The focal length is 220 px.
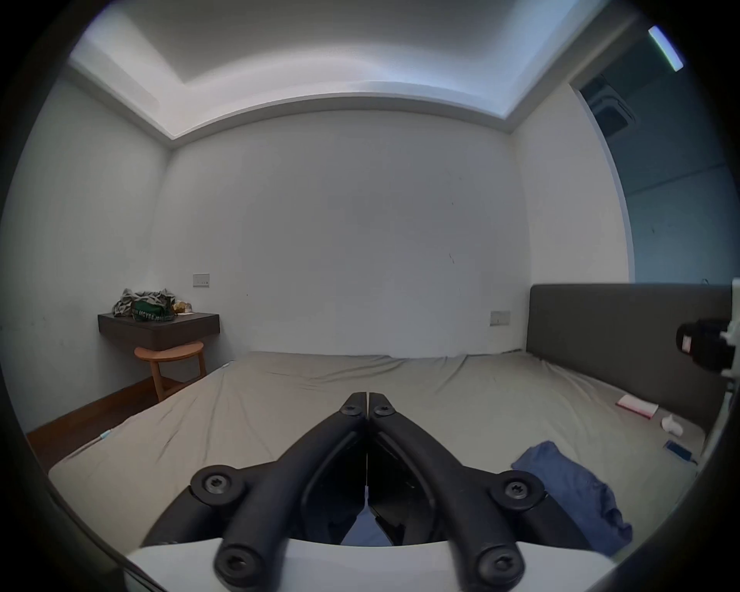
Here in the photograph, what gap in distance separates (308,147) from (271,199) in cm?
47.0

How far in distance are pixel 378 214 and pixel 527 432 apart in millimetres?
1355

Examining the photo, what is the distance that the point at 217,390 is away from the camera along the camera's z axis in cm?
74.1

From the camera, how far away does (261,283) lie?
133.4 centimetres

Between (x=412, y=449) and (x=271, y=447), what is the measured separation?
626 millimetres

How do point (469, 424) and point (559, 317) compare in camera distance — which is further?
point (559, 317)

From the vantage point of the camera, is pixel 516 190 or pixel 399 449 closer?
pixel 399 449

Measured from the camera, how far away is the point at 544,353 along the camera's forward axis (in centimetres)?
112.1

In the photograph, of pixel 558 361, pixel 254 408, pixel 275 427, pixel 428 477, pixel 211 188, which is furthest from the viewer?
pixel 211 188

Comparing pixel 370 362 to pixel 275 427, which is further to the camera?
pixel 370 362

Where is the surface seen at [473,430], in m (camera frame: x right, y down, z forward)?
(0.328, 0.425, 0.568)

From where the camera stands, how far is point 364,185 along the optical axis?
1326 mm

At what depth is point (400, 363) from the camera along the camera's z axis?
124.4 centimetres

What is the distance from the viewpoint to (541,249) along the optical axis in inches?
48.67

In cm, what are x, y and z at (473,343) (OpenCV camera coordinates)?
(70.6, 31.7, 137.7)

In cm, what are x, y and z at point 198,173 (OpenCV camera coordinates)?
(-145.4, -104.7, 128.1)

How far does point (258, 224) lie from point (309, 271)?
50.5 centimetres

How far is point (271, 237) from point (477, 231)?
1393 millimetres

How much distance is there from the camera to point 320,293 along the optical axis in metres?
1.345

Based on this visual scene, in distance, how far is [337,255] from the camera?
4.391ft

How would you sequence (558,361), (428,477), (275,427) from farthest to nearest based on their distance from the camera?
(558,361) → (275,427) → (428,477)

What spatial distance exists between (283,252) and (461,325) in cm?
126.2

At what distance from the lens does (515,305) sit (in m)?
1.371
